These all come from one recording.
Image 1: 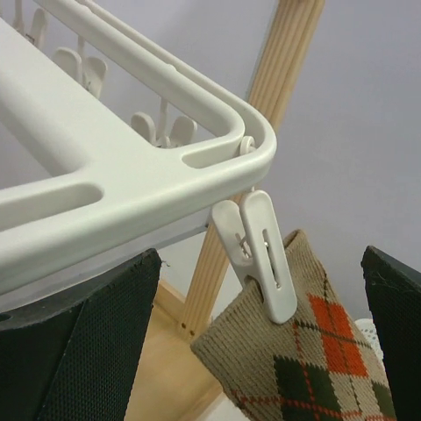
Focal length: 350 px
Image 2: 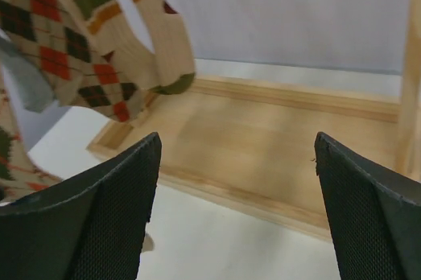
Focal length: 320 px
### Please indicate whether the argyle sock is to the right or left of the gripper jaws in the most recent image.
left

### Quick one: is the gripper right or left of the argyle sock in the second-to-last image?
left

